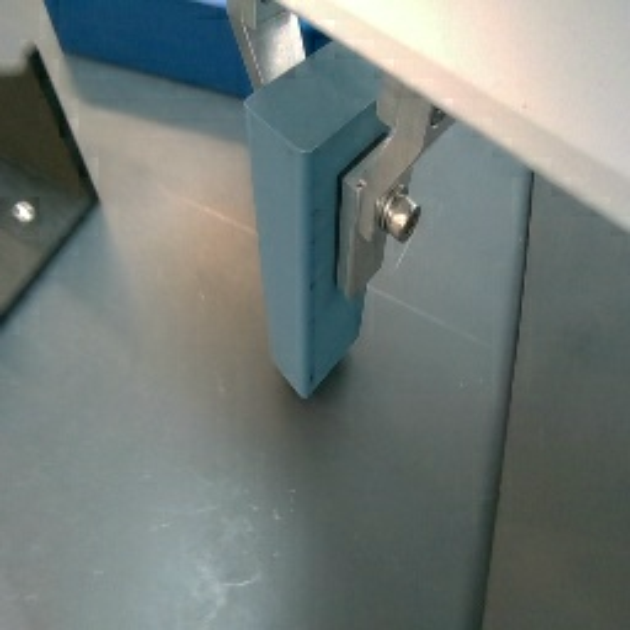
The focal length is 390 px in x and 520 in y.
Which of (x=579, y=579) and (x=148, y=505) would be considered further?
(x=148, y=505)

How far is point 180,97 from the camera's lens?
0.287 m

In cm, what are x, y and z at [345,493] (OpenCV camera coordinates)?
(1.7, 6.0, 17.2)

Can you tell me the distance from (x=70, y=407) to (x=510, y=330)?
0.231 m

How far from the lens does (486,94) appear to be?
6.4 cm

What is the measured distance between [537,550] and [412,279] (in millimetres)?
118

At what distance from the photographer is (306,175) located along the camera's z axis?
0.114 m

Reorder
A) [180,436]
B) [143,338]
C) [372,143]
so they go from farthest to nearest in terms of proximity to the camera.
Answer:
[143,338], [180,436], [372,143]

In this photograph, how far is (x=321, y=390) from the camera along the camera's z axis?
193 mm

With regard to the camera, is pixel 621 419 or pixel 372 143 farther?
pixel 621 419

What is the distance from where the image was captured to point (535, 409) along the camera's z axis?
175 millimetres

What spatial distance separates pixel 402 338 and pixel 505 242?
0.300 ft

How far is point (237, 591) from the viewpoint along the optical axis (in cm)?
15.4

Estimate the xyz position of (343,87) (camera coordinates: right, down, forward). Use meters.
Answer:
(0.011, -0.054, 0.121)

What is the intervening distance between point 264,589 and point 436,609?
0.230 ft

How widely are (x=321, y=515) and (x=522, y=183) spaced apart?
0.218m

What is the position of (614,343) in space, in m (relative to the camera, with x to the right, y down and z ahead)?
(0.132, 0.009, 0.164)

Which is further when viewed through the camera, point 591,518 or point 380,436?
point 380,436

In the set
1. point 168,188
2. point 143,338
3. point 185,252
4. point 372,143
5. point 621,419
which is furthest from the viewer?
point 168,188

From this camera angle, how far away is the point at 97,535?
0.527 ft

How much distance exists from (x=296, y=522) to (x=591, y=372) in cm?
13.7

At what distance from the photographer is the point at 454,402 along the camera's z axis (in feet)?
0.633

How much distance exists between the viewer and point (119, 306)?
0.208 metres
